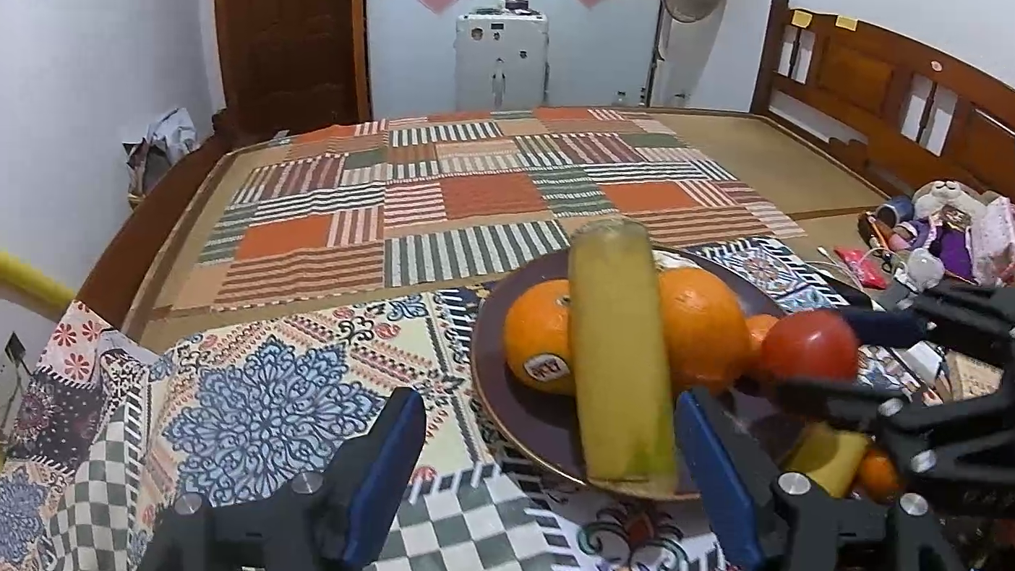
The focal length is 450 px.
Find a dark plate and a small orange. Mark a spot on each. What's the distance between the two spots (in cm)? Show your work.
Dark plate: at (537, 421), depth ~ 20.4 cm
Small orange: at (537, 343), depth ~ 19.6 cm
Difference across the image ~ 3.9 cm
Depth difference = 20.4 - 19.6 = 0.8 cm
Distance = sqrt(difference across the image**2 + depth difference**2) = sqrt(3.9**2 + 0.8**2) = 4.0 cm
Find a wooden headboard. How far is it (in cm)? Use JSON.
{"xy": [867, 76], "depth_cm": 104.5}
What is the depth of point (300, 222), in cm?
70.7
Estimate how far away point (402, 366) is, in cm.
24.5
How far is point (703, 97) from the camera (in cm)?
191.6
